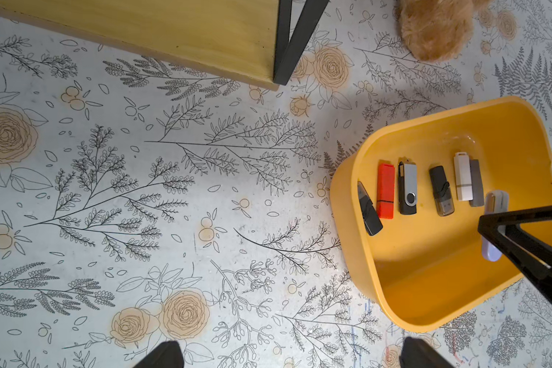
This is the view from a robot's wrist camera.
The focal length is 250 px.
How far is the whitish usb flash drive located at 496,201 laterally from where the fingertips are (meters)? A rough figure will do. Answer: right 0.20 m
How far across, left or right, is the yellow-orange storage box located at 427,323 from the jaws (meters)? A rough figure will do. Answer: right 0.12 m
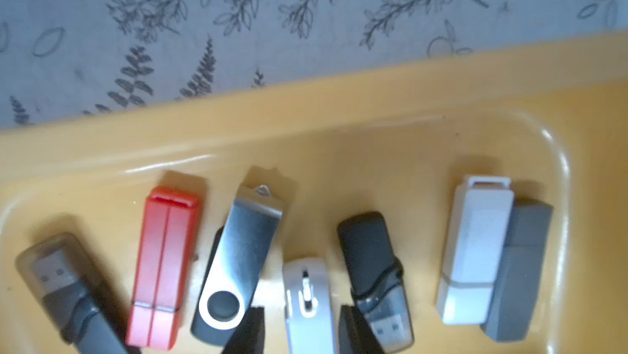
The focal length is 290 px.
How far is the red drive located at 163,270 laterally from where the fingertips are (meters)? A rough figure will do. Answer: left 0.05 m
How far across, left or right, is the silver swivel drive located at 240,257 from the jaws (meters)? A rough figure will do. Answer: left 0.02 m
